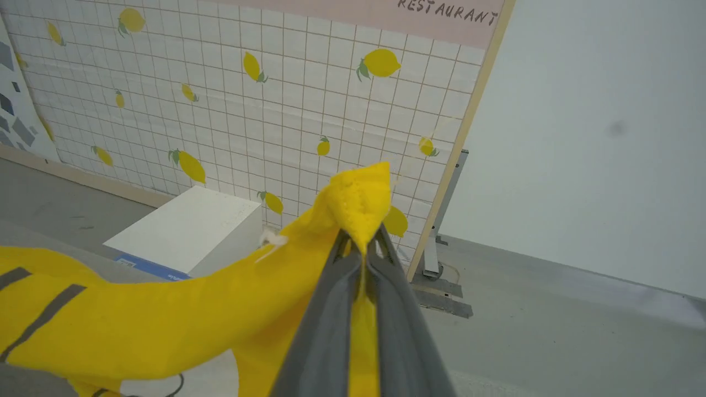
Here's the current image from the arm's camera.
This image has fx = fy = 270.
From the viewpoint of this shot, is the point at <202, 266> under 1 meter away?
Yep
When you look at this picture and think about how far things are from the camera, which would you say is nearer, the point at <646, 118> or the point at <507, 227>?
point at <646, 118>
Range to the point at <558, 273>? Give it in meters. Just the number.
0.863
How far back from the lens is the point at <198, 231>? Give it in meters. Just the number.
0.656
